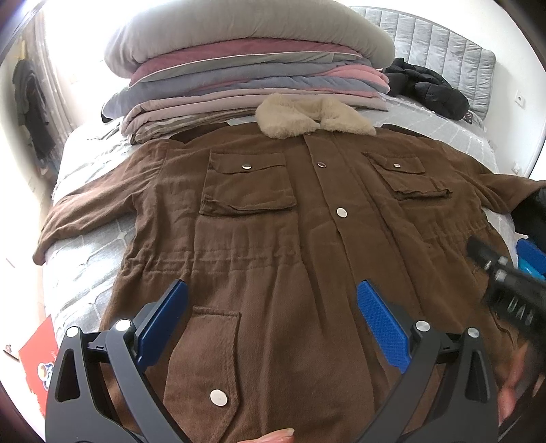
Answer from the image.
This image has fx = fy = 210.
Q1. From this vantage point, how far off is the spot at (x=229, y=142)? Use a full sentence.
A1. The range from the camera to the spot at (x=229, y=142) is 38.2 cm.

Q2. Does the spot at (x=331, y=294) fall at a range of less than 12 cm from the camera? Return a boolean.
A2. false

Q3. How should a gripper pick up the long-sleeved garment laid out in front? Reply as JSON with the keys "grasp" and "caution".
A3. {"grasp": "pinch a fold of the fabric near a shoulder", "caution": "lift slowly and avoid pulling on the buttons"}

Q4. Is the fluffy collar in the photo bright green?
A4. No, it's beige.

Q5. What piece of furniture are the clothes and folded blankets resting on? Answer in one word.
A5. Bed

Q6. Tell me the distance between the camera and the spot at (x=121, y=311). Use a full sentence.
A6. The distance between the camera and the spot at (x=121, y=311) comes out to 15.6 cm.

